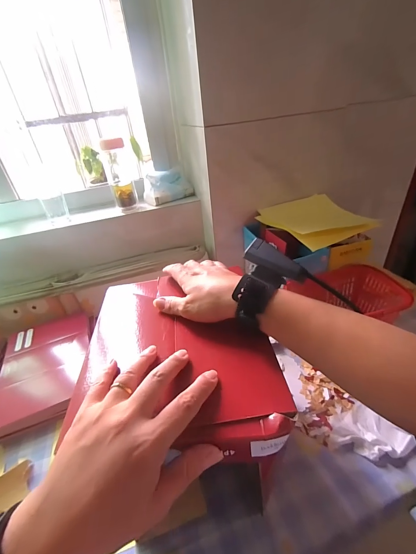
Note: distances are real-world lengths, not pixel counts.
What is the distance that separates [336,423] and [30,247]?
3.366 feet

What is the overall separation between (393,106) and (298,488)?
1.23 meters

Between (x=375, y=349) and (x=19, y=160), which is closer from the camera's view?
(x=375, y=349)

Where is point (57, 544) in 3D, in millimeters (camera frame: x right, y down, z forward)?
(-86, 153, 149)

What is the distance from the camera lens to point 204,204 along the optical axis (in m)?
0.72

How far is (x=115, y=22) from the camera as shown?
849 millimetres

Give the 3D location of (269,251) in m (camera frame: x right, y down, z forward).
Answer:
(0.071, -0.029, 0.299)

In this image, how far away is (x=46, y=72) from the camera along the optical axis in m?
0.86

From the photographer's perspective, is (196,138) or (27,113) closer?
(196,138)

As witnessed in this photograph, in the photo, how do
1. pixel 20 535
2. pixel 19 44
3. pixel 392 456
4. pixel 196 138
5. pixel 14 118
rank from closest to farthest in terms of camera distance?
pixel 20 535
pixel 392 456
pixel 196 138
pixel 19 44
pixel 14 118

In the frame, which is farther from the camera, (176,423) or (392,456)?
(392,456)

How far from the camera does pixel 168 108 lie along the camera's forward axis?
737mm

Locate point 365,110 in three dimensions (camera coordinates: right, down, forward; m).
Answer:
(0.628, -0.665, 1.039)

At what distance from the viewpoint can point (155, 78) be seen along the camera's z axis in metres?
0.70

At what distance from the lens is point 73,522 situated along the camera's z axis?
155 mm

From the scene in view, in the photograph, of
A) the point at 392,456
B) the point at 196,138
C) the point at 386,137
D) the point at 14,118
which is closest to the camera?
the point at 392,456

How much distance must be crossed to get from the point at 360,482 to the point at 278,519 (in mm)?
123

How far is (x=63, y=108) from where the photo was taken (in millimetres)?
938

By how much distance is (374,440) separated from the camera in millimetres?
389

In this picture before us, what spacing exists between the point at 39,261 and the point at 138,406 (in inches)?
38.22

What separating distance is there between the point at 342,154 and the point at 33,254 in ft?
4.39

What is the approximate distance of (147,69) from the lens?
0.69 meters

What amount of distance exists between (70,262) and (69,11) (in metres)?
0.81
